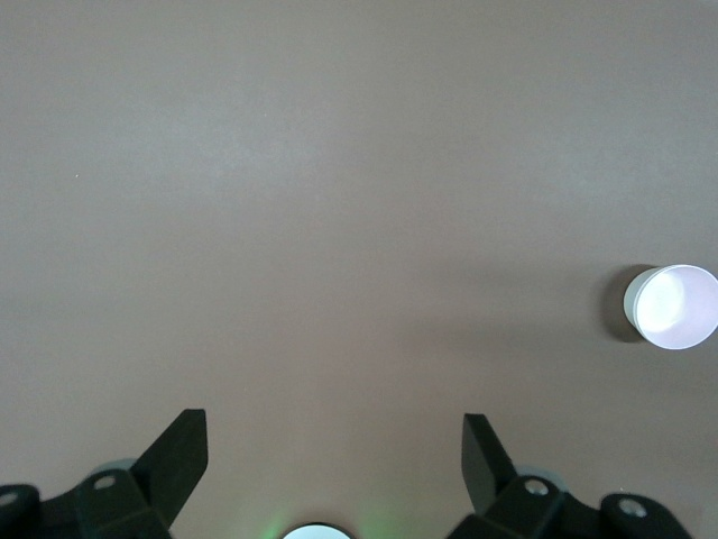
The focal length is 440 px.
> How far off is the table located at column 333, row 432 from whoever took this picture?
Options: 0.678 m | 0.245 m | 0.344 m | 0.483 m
0.678 m
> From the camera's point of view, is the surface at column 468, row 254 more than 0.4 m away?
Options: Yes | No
Yes
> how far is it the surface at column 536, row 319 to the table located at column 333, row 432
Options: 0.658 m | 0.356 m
0.356 m
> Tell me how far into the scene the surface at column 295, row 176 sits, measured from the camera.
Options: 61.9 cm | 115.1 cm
61.9 cm
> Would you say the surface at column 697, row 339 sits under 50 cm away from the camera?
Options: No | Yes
No
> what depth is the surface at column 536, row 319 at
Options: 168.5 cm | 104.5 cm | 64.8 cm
64.8 cm
